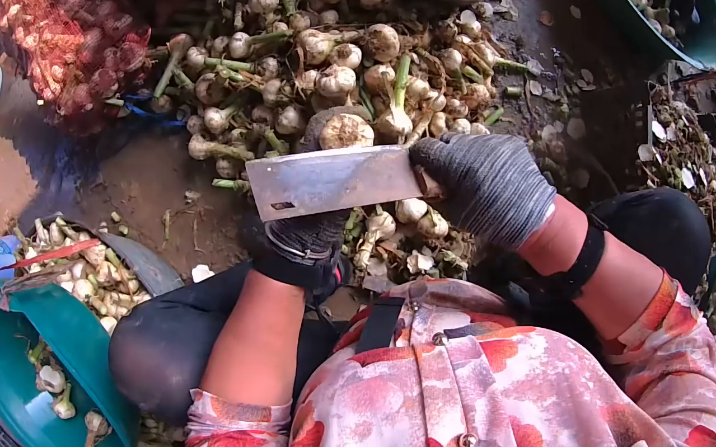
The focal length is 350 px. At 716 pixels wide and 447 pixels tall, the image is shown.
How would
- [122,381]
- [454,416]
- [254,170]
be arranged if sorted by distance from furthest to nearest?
[122,381] → [254,170] → [454,416]

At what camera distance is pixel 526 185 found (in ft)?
0.850

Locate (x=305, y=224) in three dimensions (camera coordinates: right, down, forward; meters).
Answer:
(-0.043, 0.000, 0.280)

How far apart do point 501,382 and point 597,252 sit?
14.3cm

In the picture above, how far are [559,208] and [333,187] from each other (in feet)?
0.626

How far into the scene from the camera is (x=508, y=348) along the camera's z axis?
22.5cm

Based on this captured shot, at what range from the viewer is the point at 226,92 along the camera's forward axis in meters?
0.594

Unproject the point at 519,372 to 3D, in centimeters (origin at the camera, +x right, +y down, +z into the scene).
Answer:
(11.2, 10.1, 20.2)

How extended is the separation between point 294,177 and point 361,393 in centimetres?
16.2

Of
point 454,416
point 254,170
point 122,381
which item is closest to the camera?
point 454,416

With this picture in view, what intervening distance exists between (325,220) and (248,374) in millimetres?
155

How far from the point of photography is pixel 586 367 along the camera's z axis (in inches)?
8.00

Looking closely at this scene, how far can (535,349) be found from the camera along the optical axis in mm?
217

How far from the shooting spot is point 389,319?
32.7cm

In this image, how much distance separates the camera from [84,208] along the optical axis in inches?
28.28

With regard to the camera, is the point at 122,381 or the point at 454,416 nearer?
the point at 454,416

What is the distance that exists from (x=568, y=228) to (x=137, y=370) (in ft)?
1.433

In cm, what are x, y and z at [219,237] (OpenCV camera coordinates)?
(-29.8, 2.9, 70.0)

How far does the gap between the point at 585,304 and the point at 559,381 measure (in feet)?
0.328

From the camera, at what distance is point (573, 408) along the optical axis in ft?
0.539

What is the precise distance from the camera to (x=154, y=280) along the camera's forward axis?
571 millimetres
